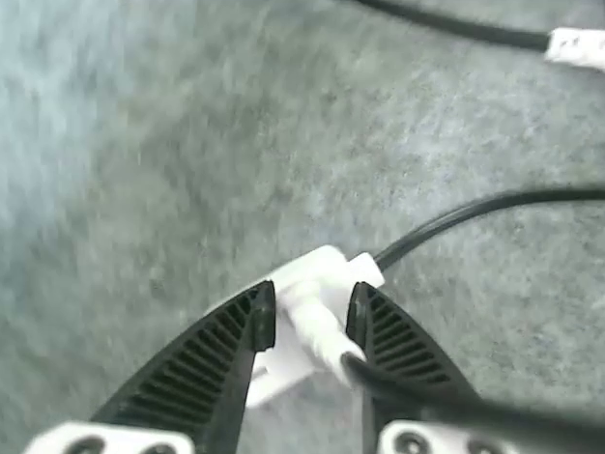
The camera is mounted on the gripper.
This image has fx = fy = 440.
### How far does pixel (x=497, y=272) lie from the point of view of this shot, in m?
Roughly 0.144m

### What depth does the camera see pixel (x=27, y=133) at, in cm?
Roughly 13.9cm

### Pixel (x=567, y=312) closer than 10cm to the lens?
No

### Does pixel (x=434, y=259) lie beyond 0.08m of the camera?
Yes

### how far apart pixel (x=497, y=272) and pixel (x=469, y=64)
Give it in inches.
Roughly 2.6in

